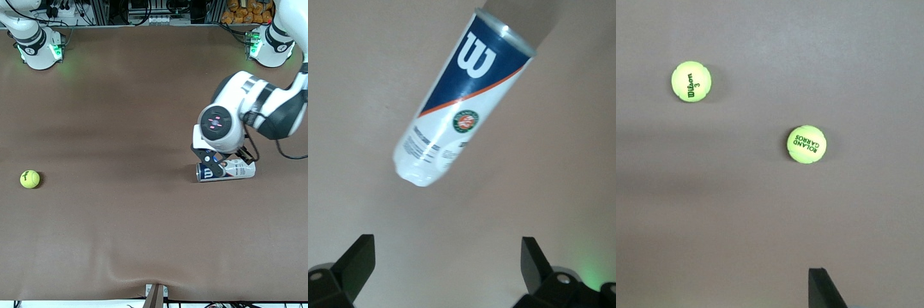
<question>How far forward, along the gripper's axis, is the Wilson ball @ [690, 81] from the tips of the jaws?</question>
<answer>roughly 0.405 meters</answer>
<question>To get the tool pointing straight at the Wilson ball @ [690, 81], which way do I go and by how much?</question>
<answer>0.056 meters to the left, then 0.135 meters up</answer>
